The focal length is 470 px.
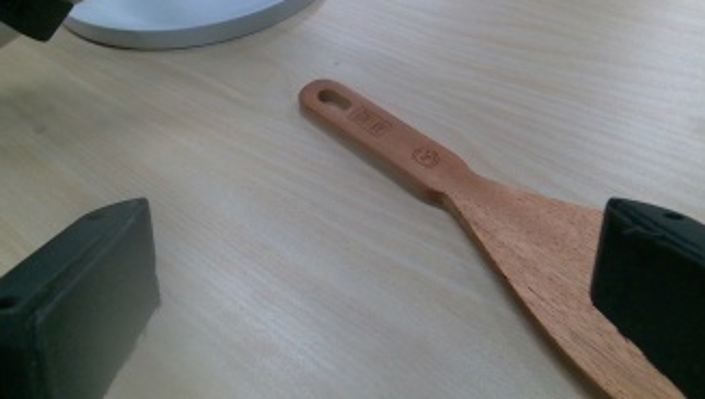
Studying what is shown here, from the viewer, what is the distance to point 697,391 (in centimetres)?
7.6

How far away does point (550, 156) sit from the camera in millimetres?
217

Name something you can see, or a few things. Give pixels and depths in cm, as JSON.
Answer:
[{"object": "wooden spatula", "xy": [477, 195], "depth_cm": 19.4}, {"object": "table", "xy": [229, 251], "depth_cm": 18.6}]

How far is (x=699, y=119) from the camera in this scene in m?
0.231

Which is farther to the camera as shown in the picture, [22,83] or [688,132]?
[22,83]

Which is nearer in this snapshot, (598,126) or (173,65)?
(598,126)

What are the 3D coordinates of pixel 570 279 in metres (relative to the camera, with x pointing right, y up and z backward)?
(0.077, -0.028, -0.171)

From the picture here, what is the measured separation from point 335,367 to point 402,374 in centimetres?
2.2

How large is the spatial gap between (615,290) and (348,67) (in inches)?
7.85

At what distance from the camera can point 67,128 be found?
0.765 ft

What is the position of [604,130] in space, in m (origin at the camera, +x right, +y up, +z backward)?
(0.120, 0.033, -0.227)

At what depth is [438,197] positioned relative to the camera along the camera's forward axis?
196mm

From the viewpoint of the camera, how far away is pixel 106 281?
0.069 m

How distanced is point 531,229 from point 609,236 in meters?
0.098

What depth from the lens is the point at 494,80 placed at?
25.1 centimetres

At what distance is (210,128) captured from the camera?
0.231 metres

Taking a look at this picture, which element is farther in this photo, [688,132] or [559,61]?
[559,61]

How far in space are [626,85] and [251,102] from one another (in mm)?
196
